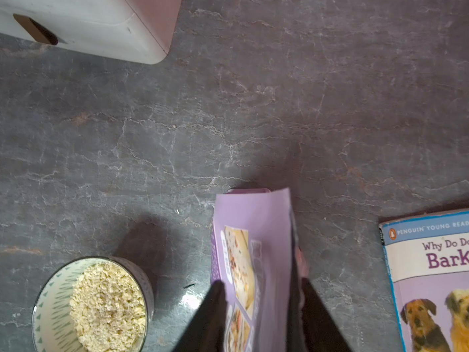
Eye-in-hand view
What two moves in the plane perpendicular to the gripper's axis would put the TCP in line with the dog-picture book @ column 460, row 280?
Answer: 23.1 centimetres to the right, 13.6 centimetres down
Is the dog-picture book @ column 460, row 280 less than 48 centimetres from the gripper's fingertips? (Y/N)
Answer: Y
